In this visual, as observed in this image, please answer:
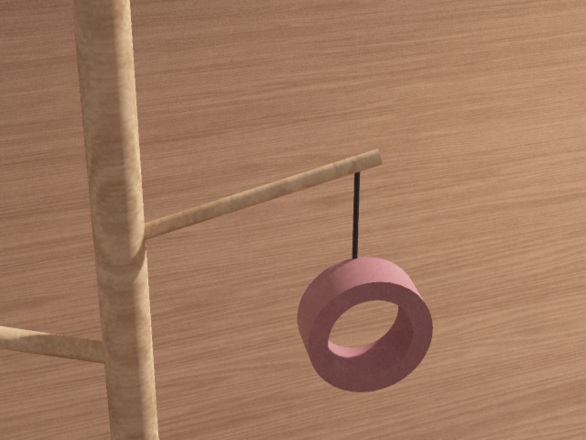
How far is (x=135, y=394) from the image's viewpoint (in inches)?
16.32

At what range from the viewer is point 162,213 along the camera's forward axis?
1.03 m

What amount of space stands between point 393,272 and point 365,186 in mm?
674

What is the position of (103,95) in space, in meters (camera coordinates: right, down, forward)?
(-0.061, -0.040, 0.362)

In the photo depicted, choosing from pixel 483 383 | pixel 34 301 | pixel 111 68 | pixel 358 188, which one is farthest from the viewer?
pixel 34 301

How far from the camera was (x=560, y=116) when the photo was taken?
4.082 ft

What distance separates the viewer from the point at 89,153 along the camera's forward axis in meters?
0.37

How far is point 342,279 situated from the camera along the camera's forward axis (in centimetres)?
40.5

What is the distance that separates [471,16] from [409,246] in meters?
0.70

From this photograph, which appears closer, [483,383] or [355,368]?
[355,368]

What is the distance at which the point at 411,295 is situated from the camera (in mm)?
405

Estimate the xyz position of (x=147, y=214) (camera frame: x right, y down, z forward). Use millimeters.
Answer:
(-132, -5, 1028)

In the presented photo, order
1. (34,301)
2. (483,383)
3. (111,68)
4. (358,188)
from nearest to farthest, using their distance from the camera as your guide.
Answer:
(111,68) < (358,188) < (483,383) < (34,301)

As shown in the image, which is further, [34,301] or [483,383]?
[34,301]

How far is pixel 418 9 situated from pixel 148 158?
62.7 centimetres

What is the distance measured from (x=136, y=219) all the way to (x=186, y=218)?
0.059ft

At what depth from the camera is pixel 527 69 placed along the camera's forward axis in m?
1.39

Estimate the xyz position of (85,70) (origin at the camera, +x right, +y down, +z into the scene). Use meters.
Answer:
(-0.066, -0.048, 0.360)

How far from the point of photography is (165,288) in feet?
2.98

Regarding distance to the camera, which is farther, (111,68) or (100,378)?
(100,378)

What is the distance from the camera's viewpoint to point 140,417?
1.377 feet

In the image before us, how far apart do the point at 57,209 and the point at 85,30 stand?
70.2 cm

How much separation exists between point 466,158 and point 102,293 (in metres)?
0.79
